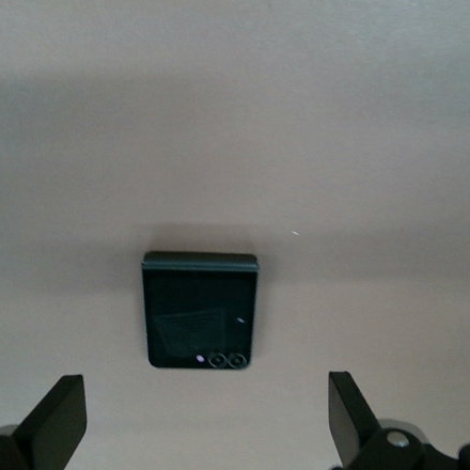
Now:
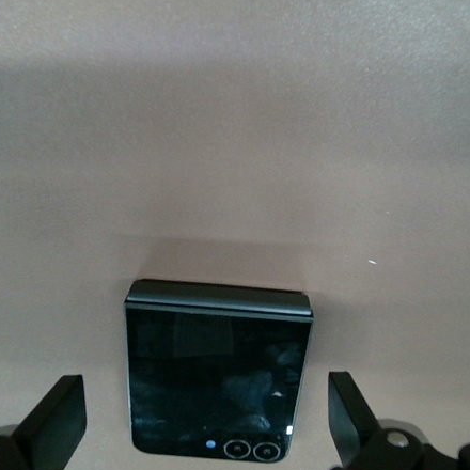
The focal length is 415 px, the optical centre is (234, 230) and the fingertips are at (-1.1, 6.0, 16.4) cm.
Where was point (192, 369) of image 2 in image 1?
[186, 307]
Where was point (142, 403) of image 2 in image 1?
[155, 332]
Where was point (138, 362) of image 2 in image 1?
[151, 304]
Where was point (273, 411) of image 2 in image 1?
[239, 332]
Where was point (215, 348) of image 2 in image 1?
[200, 292]
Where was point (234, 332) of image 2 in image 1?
[211, 281]
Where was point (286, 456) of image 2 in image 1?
[252, 368]
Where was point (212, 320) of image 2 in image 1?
[197, 274]
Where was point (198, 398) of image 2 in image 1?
[190, 327]
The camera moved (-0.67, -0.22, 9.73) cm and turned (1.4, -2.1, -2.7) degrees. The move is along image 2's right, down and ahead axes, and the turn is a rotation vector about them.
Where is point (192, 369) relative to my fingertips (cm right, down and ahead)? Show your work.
Match in image 1: (186, 307)
Lens distortion: small
Without the rotation = (186, 307) rotated by (-1.4, 2.1, 2.7) degrees = (197, 315)
Shift in y = 315 − 369 = -54 px
Pixels from centre = 315 − 230 = 85 px
Depth = (focal length × move down − pixels from centre × move ahead) ÷ shift = (415 × (-0.22) − 85 × 9.73) ÷ (-54) = (-91.3 − 827.05) ÷ (-54) = -918.35 ÷ (-54) = 17.0 cm
Right of the camera = (x − centre x) × depth ÷ focal length = (192 − 234) × 17.0 ÷ 415 = -1.7 cm
Down from the camera = (y − centre y) × depth ÷ focal length = (369 − 230) × 17.0 ÷ 415 = 5.7 cm
From the fingertips = (right, down, depth) − fingertips = (-1.7, 5.7, 17.0) − (-1.1, 6.0, 16.4) = (-0.6, -0.3, 0.6) cm
Between the fingers? maybe
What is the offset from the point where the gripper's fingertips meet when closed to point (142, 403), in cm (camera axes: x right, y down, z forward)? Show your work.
Match in image 1: (155, 332)
Lens distortion: small
Without the rotation = (155, 332) rotated by (-1.4, 2.1, 2.7) degrees = (165, 339)
Shift in y = 339 − 403 = -64 px
Pixels from centre = 339 − 230 = 109 px
Depth = (focal length × move down − pixels from centre × move ahead) ÷ shift = (415 × (-0.22) − 109 × 9.73) ÷ (-64) = (-91.3 − 1060.57) ÷ (-64) = -1151.87 ÷ (-64) = 18.0 cm
Right of the camera = (x − centre x) × depth ÷ focal length = (142 − 234) × 18.0 ÷ 415 = -4.0 cm
Down from the camera = (y − centre y) × depth ÷ focal length = (403 − 230) × 18.0 ÷ 415 = 7.5 cm
From the fingertips = (right, down, depth) − fingertips = (-4.0, 7.5, 18.0) − (-1.1, 6.0, 16.4) = (-2.9, 1.5, 1.6) cm
Between the fingers? maybe
